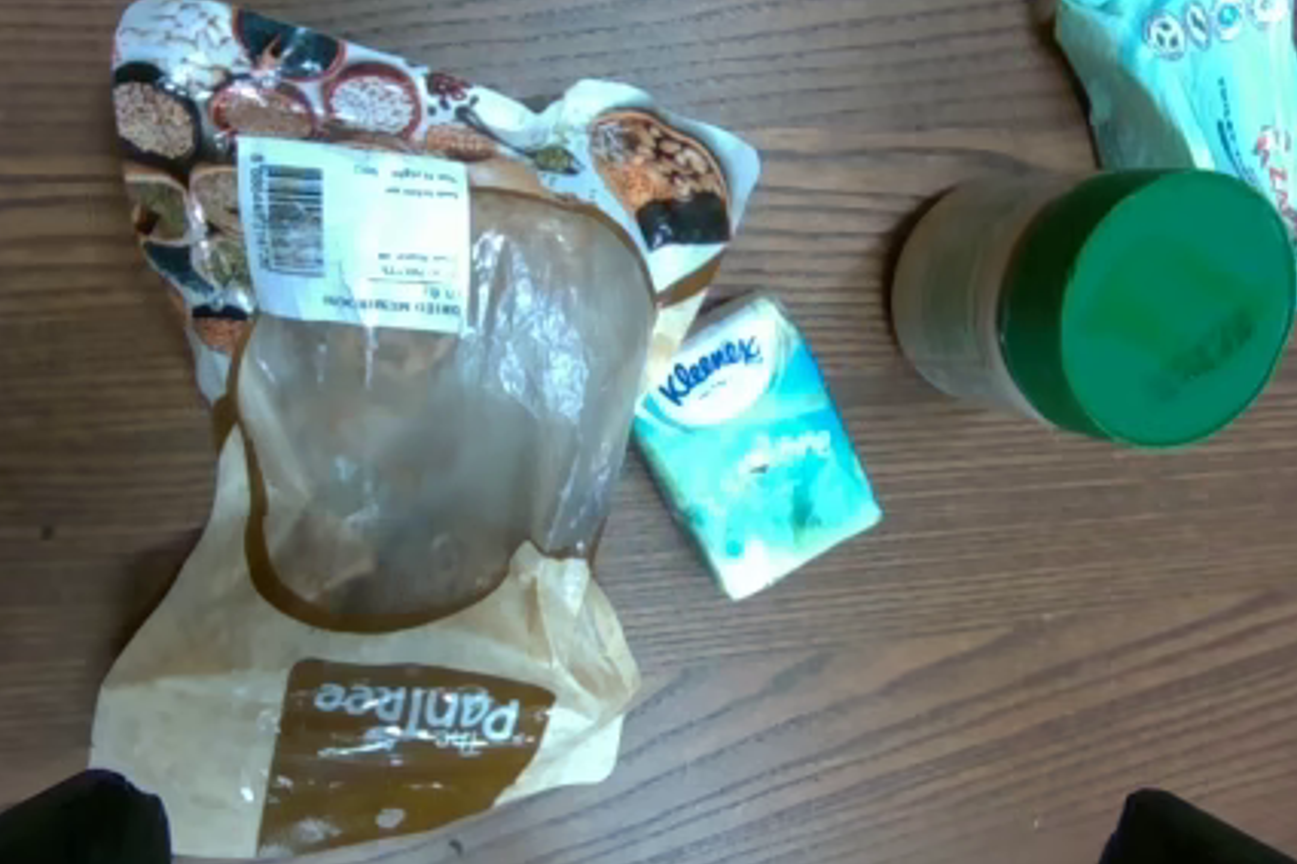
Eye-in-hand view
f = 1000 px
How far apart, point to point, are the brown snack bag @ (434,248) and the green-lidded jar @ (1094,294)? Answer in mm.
About 151 mm.
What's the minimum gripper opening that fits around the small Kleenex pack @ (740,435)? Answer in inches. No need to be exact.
About 2 in.
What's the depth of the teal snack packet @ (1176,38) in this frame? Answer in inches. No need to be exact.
About 11 in.
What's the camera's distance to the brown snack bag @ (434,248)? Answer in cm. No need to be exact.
About 22 cm.
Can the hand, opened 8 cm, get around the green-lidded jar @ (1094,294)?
Yep.
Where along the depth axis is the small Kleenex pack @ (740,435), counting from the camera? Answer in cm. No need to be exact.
About 28 cm.
